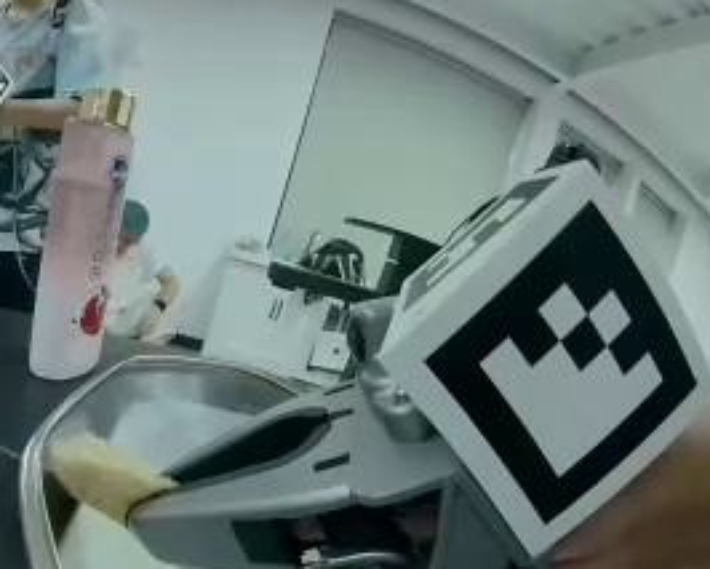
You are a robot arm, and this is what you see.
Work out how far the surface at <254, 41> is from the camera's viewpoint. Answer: Around 8.6 ft.
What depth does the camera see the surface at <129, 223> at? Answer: Around 5.3 ft.
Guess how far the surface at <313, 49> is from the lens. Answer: Around 9.0 ft.
